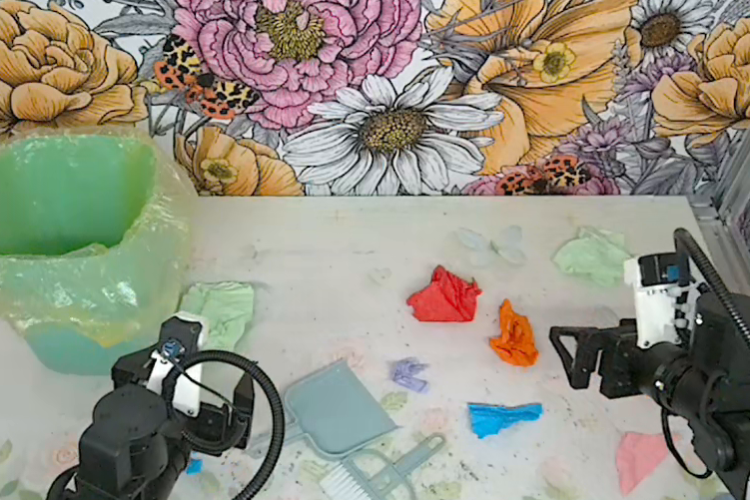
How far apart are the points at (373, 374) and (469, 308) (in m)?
0.174
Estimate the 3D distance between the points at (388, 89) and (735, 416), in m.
0.667
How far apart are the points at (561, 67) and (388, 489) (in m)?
0.637
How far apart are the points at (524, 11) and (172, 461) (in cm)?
74.1
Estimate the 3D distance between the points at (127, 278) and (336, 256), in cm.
43.8
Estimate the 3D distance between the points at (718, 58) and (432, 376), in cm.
61.2
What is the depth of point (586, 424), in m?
0.986
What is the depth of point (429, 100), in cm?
112.3
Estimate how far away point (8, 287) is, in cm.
80.7
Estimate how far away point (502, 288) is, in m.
1.126
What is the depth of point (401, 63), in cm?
107.5
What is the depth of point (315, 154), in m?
1.195
